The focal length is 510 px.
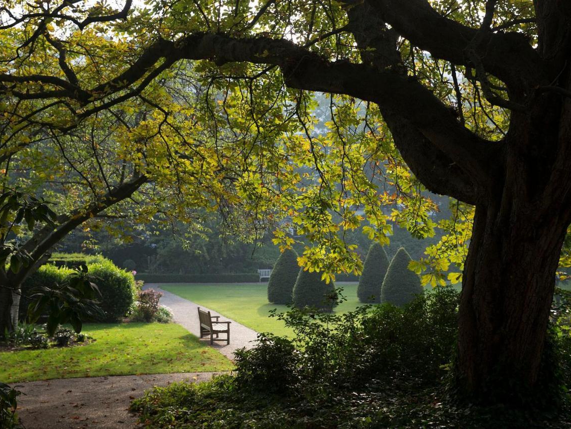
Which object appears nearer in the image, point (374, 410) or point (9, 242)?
point (9, 242)

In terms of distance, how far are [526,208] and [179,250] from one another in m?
32.6

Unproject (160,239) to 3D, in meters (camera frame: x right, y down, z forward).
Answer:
(-8.71, 1.76, 35.90)

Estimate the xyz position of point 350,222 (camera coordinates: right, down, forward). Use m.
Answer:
(1.02, 0.12, 8.04)

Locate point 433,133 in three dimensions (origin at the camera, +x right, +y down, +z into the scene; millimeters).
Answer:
(1177, -649, 4099)

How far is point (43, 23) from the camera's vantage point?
5531 mm

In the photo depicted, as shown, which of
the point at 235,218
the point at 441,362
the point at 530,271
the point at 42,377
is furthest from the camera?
the point at 235,218

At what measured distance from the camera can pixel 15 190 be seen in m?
2.65

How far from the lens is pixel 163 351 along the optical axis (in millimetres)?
12425

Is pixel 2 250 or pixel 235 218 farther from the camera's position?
pixel 235 218

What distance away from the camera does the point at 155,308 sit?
17824mm

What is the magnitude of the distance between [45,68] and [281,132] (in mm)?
4482

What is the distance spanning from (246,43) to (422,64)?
9.52 ft

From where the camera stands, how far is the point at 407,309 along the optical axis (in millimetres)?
7531

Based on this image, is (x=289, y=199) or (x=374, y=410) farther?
(x=289, y=199)

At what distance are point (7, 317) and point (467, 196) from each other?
39.6 feet

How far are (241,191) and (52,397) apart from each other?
4.46m

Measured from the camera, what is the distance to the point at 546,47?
156 inches

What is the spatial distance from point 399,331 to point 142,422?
3579mm

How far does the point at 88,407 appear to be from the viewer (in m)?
7.70

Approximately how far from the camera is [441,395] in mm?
4976

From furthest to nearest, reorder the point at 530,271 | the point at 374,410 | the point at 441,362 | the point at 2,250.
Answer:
the point at 441,362 > the point at 374,410 > the point at 530,271 > the point at 2,250

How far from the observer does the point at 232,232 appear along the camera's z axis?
10.5 meters
